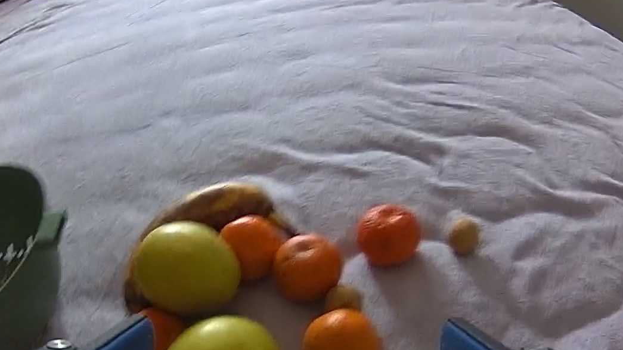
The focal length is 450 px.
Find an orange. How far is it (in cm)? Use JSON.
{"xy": [340, 344], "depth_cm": 25.2}
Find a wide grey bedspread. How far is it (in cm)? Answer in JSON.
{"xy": [350, 75], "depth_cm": 54.3}
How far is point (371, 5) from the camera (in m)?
0.776
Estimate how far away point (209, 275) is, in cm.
28.0
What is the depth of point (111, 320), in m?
0.313
